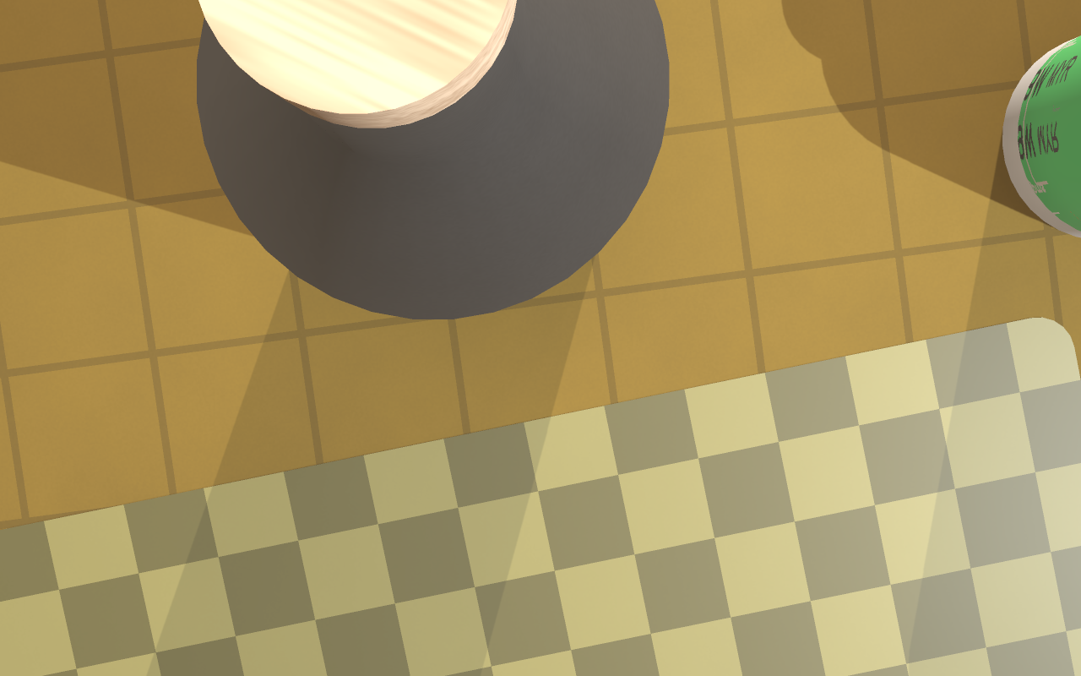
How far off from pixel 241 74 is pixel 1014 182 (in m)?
0.272

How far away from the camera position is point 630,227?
456 millimetres

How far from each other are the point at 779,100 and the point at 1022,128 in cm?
6.4

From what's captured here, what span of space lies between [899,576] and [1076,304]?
8.8 centimetres

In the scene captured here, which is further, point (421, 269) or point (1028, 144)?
point (1028, 144)

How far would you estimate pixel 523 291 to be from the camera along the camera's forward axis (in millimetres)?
267

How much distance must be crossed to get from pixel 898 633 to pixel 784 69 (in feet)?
0.514

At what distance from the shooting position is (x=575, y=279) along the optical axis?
457mm

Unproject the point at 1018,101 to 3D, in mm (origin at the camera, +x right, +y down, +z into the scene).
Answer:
(126, -62, 444)

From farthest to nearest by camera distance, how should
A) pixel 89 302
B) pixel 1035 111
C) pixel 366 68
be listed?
pixel 89 302, pixel 1035 111, pixel 366 68

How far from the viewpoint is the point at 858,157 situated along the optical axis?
0.456 meters

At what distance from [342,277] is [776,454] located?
0.223m

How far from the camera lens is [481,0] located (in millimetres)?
155

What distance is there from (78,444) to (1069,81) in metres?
0.274

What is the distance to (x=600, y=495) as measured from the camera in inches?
18.09

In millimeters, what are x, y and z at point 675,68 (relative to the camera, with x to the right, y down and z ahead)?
(36, -73, 455)

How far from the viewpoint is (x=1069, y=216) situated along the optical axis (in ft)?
1.416

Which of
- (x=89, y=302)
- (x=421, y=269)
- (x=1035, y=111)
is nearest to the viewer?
(x=421, y=269)

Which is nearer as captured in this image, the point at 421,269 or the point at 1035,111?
the point at 421,269

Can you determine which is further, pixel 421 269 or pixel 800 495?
pixel 800 495

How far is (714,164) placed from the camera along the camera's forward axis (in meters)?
0.456

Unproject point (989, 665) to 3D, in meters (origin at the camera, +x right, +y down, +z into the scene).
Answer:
(0.123, 0.090, 0.461)

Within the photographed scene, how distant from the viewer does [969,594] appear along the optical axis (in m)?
0.461
